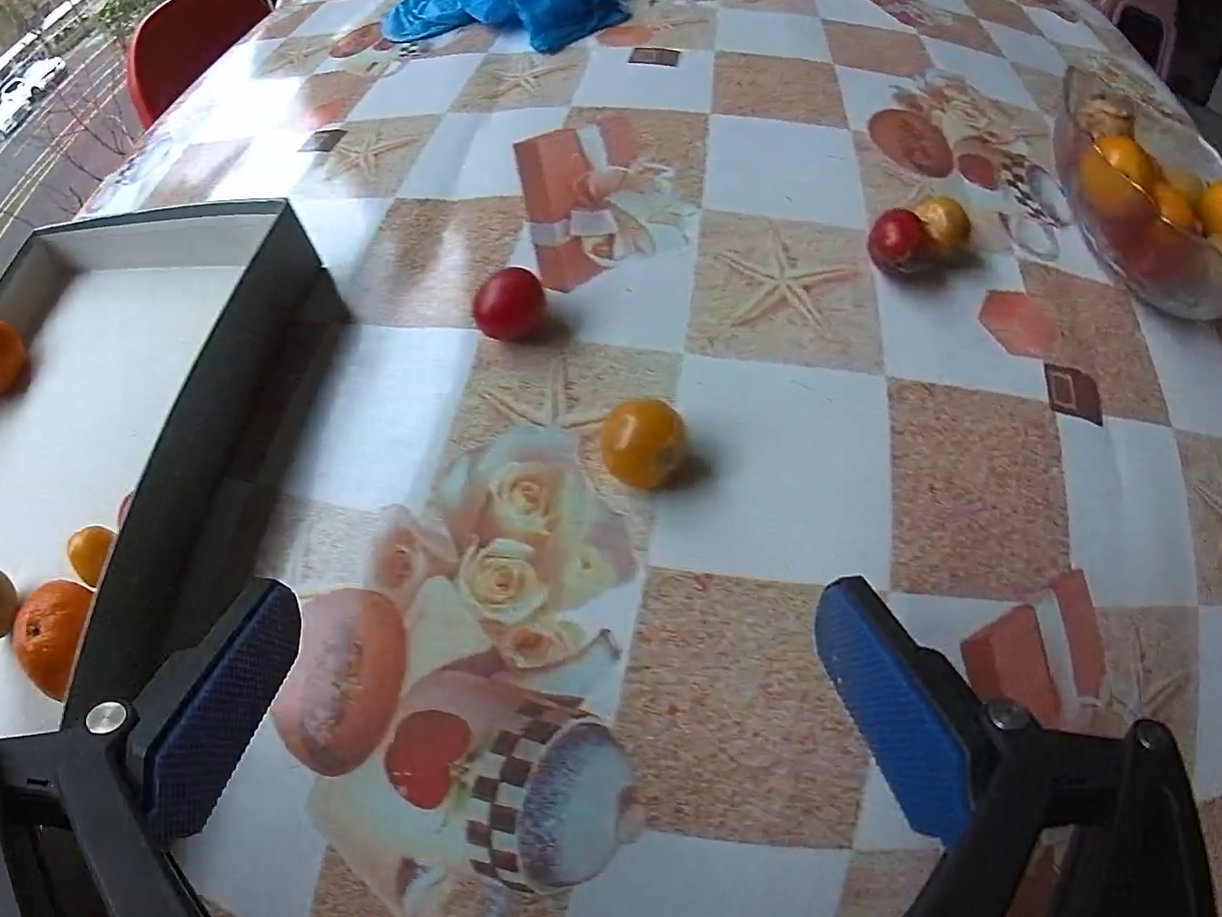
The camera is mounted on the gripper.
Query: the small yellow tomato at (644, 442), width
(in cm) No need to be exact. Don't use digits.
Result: Two centimetres.
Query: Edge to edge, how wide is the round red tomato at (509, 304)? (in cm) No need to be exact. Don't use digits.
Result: Two centimetres.
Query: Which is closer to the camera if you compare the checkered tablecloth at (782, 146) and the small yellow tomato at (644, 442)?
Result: The small yellow tomato.
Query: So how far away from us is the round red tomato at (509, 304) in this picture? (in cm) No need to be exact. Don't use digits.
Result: Eighteen centimetres.
